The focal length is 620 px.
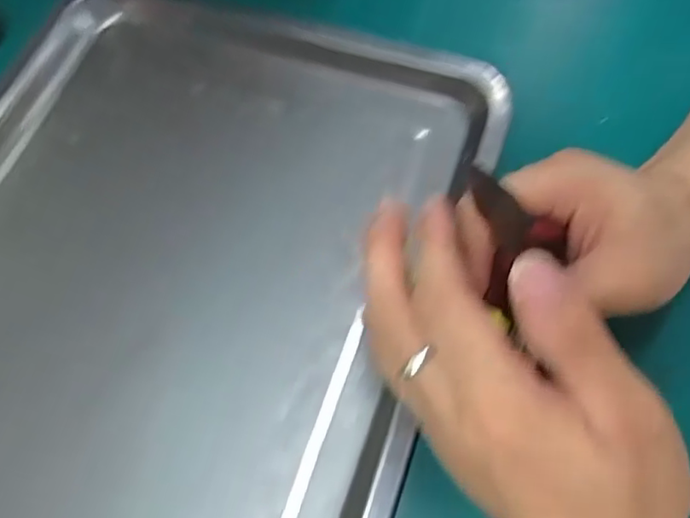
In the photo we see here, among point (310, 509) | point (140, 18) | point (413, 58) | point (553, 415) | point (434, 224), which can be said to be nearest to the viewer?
point (553, 415)

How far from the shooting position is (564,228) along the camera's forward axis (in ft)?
0.773

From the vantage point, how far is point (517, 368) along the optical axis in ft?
0.631

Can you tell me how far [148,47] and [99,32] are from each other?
0.034 m

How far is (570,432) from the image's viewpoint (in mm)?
184

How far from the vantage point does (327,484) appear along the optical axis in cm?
28.9

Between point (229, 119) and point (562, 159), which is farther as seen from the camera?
point (229, 119)

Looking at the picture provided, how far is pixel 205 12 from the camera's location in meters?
0.391

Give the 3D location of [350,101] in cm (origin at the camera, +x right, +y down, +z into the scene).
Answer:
(0.4, -9.5, 36.9)

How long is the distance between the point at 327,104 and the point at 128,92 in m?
0.125

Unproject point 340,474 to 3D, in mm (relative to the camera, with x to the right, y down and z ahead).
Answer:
(-1, 100, 290)

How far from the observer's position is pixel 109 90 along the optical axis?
0.392 m

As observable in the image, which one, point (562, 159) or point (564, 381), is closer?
point (564, 381)

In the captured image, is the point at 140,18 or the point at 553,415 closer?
the point at 553,415

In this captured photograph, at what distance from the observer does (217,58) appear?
0.387 meters

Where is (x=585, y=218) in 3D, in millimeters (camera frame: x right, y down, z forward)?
(93, -16, 231)

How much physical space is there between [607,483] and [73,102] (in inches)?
14.21

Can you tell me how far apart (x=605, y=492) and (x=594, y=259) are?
0.292ft

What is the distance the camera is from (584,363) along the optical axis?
18.6 centimetres

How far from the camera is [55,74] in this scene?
398mm

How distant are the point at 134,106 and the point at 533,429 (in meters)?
0.311

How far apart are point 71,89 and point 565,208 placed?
0.313 metres

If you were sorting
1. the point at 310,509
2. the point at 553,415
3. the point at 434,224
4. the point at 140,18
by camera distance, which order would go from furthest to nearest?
1. the point at 140,18
2. the point at 310,509
3. the point at 434,224
4. the point at 553,415
